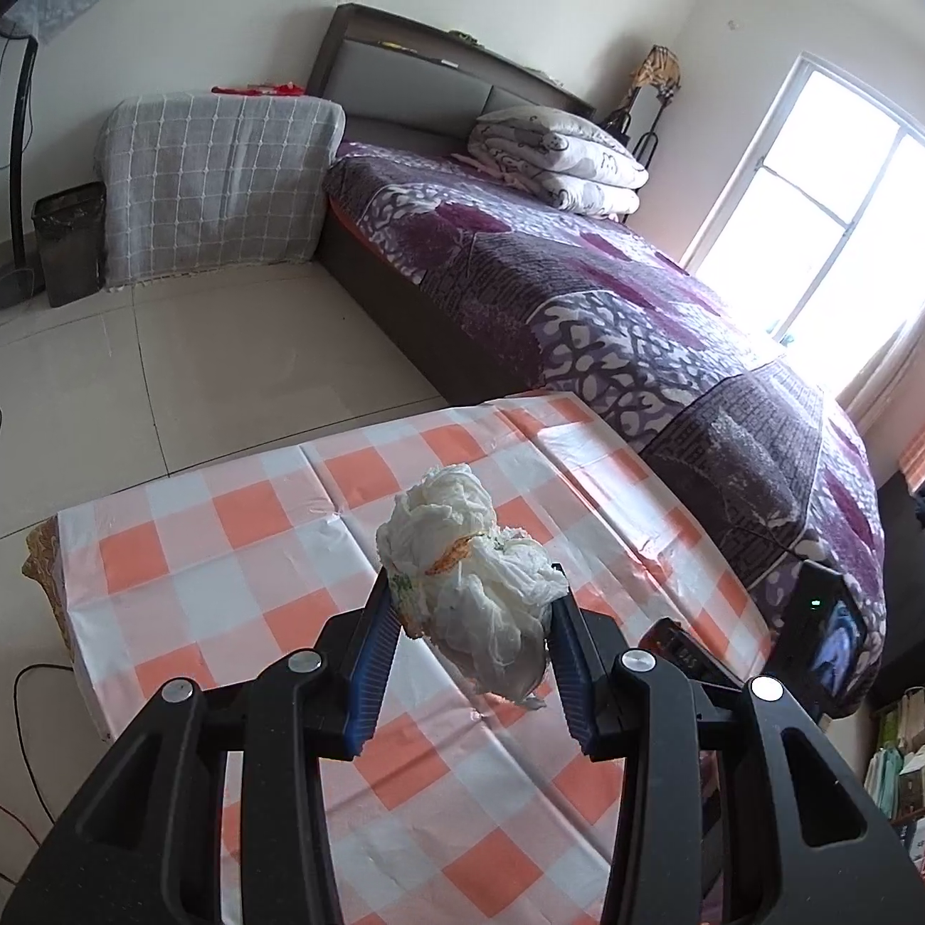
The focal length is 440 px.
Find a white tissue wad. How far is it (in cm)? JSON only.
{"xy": [474, 585], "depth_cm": 10.6}
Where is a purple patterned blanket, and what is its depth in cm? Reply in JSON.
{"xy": [569, 300], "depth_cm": 70.2}
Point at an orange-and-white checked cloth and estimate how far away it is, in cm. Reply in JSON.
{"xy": [470, 814], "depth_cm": 23.8}
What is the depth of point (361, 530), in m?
0.364
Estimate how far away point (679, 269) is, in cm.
161.0
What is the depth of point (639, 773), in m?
0.048
